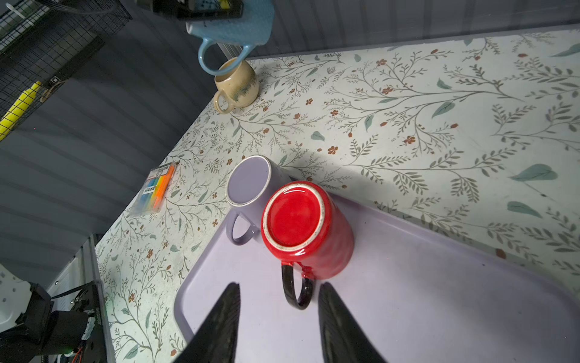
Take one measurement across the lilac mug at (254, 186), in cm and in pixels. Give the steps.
Actual span ≈ 11.4 cm
Edges: (227, 235), (270, 160)
Span in the image = √((270 - 227)² + (235 - 160)²) = 86 px
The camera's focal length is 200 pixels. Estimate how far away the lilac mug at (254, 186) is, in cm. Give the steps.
Distance = focal length × actual span / span in the image = 200 × 11.4 / 86 = 26.5 cm
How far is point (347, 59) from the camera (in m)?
0.435
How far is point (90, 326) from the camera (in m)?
0.390
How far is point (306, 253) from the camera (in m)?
0.186
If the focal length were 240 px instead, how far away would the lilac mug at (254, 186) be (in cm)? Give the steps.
Distance = focal length × actual span / span in the image = 240 × 11.4 / 86 = 31.8 cm
